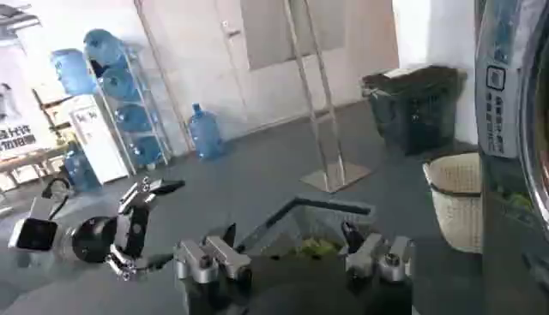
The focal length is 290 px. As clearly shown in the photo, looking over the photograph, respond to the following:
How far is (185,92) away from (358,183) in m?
2.156

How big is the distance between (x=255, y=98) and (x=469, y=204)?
100.59 inches

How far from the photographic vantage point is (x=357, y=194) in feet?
4.292

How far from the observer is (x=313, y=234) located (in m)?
0.925

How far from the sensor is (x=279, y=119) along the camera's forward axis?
3153 mm

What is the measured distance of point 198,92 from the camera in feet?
9.545

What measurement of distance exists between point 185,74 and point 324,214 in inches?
97.78

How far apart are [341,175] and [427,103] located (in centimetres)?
56.1

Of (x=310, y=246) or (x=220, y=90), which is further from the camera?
(x=220, y=90)

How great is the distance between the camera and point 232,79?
2.949 meters

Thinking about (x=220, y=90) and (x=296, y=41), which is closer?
(x=296, y=41)

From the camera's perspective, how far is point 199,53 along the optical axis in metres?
2.827

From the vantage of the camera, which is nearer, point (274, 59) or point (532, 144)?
point (532, 144)

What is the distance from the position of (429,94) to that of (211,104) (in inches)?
84.51

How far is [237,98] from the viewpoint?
300.4cm

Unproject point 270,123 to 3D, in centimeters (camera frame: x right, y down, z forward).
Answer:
(-7.8, -43.6, 314.7)

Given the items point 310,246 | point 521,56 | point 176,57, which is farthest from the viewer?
point 176,57

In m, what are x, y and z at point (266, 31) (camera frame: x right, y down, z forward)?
(-0.050, -0.580, 1.244)

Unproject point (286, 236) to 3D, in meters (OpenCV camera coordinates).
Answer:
(0.029, 0.229, 0.885)

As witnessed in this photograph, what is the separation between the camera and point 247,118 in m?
3.070

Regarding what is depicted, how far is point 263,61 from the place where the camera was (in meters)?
1.301

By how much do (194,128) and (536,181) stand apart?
256.3 centimetres

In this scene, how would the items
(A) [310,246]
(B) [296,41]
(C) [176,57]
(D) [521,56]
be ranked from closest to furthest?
(D) [521,56], (A) [310,246], (B) [296,41], (C) [176,57]
